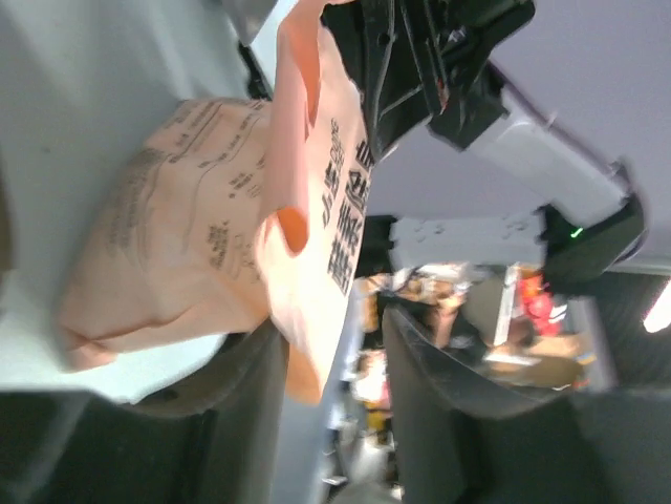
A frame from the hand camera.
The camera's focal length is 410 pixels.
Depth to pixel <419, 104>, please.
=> From where the picture was taken, pixel <419, 104> is about 0.287 metres away.
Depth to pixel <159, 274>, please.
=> From where the picture was taken, pixel <159, 274> is about 0.208 metres away.
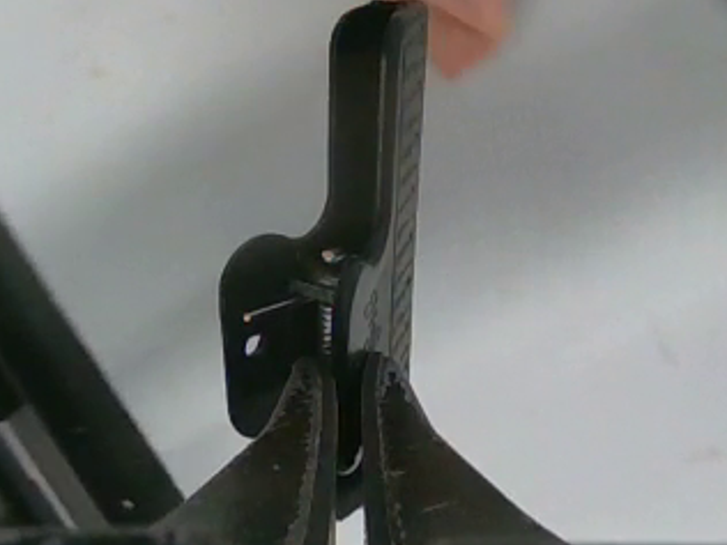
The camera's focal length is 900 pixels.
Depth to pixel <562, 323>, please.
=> From where the picture was taken, pixel <562, 323> is about 0.312 metres away.
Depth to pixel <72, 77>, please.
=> From where the picture was taken, pixel <72, 77> is about 0.305 metres away.
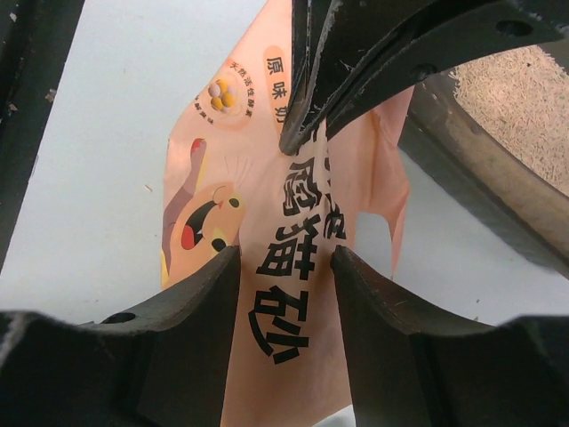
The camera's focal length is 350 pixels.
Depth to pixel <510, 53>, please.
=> From where the picture was taken, pixel <510, 53> is about 0.397 metres away.
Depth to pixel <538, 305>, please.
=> From where the picture was taken, pixel <538, 305> is about 0.383 metres away.
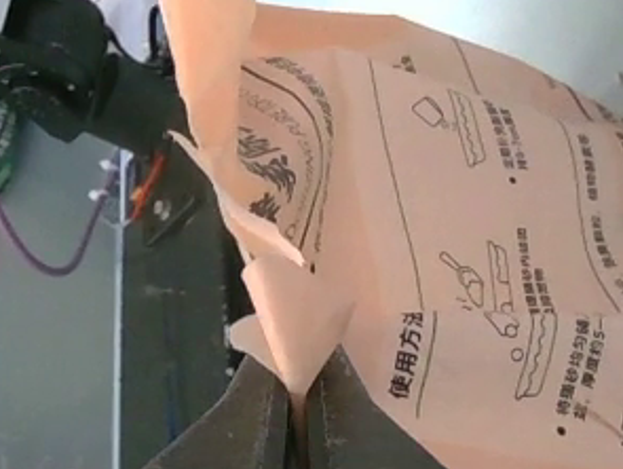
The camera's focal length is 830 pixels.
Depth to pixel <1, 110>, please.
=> From where the picture was taken, pixel <1, 110> is about 0.921 metres away.
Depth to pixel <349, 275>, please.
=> From where the picture was taken, pixel <349, 275> is about 0.162 metres away.
